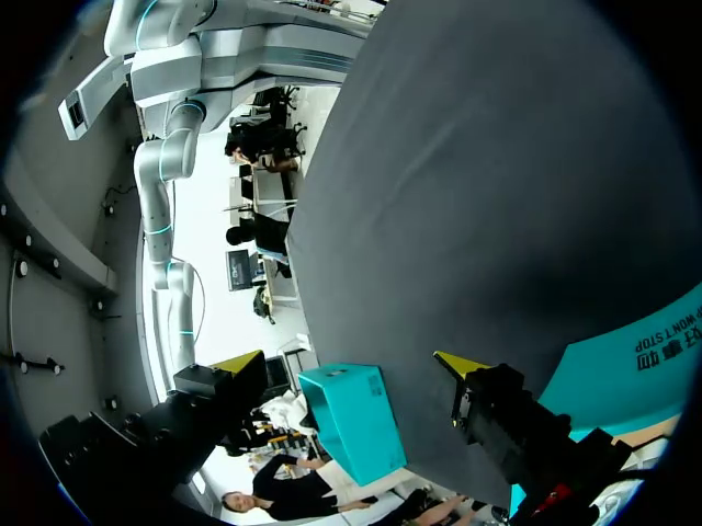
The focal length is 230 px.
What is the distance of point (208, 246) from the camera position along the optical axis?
3021 millimetres

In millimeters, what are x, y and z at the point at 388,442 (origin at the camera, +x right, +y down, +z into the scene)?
(95, 419, 437)

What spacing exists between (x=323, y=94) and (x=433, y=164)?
2.852m

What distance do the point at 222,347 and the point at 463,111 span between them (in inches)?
131.57

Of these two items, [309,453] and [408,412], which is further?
[309,453]

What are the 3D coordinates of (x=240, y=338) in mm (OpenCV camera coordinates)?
(-1487, 956, 2832)

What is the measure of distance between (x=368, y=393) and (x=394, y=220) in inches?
14.84

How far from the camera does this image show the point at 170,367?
2336 mm

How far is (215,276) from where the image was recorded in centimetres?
295.2

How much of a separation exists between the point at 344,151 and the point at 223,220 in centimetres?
339.0

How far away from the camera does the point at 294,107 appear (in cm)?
328.6

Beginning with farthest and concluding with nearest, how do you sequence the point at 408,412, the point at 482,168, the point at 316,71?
the point at 316,71 → the point at 408,412 → the point at 482,168

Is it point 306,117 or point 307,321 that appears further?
point 306,117

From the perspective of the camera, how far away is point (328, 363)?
85.3cm

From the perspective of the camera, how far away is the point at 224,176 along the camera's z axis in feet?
11.175

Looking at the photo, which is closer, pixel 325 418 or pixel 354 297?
pixel 354 297

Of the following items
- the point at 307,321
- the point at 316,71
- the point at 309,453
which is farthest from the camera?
the point at 309,453

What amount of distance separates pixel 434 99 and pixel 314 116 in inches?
117.50

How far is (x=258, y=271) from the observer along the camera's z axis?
9.486 feet

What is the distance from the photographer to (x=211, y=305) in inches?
110.23

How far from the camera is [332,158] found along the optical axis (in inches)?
22.39

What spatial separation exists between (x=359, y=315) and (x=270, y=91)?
4.618 metres

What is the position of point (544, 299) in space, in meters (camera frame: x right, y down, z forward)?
(0.202, 0.032, 0.175)
